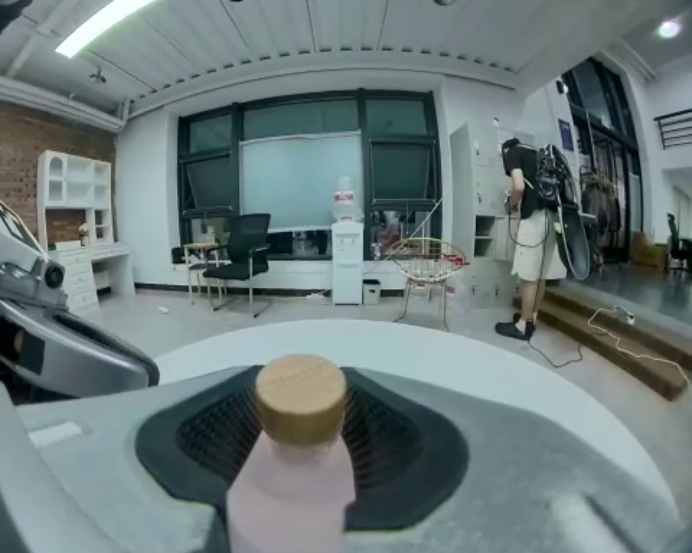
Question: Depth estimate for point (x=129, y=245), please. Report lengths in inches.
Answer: About 85.7 inches.

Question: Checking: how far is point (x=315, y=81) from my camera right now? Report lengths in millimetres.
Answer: About 2050 millimetres.

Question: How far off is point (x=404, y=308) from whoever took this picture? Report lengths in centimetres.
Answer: About 219.0 centimetres.

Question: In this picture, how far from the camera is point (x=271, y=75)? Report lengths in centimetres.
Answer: About 186.0 centimetres.

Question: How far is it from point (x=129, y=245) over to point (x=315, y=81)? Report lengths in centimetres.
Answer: About 340.9 centimetres.

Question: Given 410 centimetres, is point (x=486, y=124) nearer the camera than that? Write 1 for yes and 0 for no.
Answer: 1

